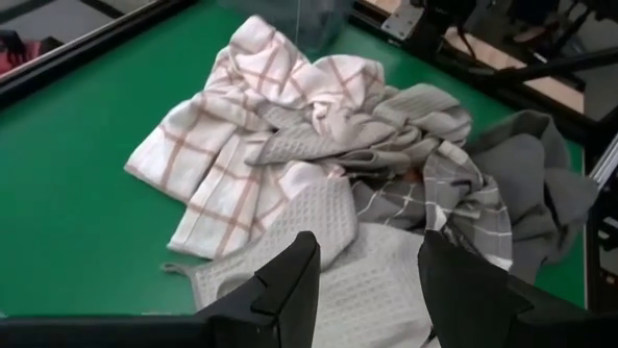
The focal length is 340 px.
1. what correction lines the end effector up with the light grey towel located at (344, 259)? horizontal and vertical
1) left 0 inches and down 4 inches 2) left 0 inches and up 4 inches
1
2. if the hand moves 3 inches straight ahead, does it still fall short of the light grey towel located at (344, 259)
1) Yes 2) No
1
